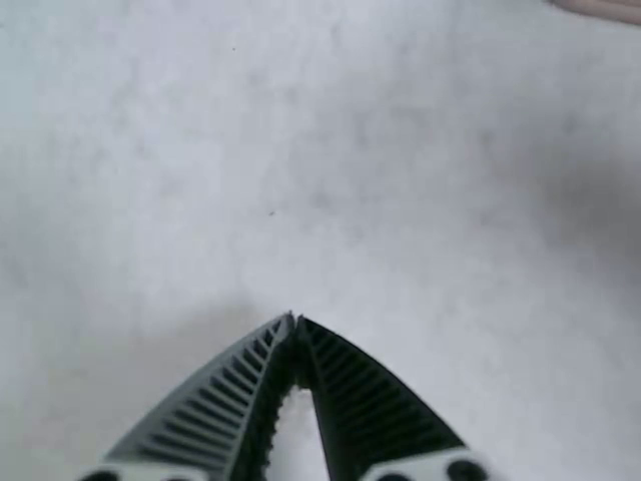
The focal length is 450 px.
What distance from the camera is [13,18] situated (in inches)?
6.96

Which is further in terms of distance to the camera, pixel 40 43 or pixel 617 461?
pixel 40 43

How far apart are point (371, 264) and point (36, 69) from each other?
0.145m

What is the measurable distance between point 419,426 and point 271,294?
0.069 metres

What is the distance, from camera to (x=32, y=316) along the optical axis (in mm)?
149

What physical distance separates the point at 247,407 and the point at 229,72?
0.386 feet

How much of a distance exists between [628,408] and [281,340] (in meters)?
0.101

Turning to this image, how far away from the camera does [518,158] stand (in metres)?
0.145

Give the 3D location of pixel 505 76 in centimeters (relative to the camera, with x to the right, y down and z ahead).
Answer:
(6.1, -5.5, 15.1)

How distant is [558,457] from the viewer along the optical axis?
127 mm

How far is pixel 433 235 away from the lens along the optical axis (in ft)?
0.466

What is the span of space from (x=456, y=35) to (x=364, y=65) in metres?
0.033

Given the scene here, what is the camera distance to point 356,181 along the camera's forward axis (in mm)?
148

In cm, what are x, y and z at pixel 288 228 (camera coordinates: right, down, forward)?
(-1.0, -0.4, 14.7)

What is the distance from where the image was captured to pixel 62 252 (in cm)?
15.3

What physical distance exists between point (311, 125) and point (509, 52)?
0.071 metres

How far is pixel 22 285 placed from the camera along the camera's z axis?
5.97 inches

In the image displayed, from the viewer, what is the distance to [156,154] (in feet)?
0.517

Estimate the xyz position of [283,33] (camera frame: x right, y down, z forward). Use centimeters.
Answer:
(-1.3, -7.4, 16.2)
